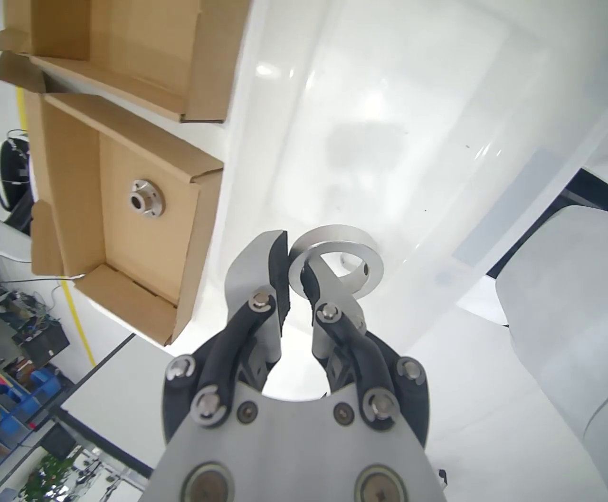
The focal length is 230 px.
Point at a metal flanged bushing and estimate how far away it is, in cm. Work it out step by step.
Location: (146, 201)
Endpoints: (130, 193), (164, 203)
Apparent span = sqrt((164 - 130)^2 + (203 - 193)^2) = 35 px
Real span: about 4.5 cm
Depth = focal length * real span / apparent span = 230 * 4.5 / 35 = 29.6 cm
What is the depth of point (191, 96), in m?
0.18
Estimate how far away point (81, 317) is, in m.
2.31
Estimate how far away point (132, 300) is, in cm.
40.6
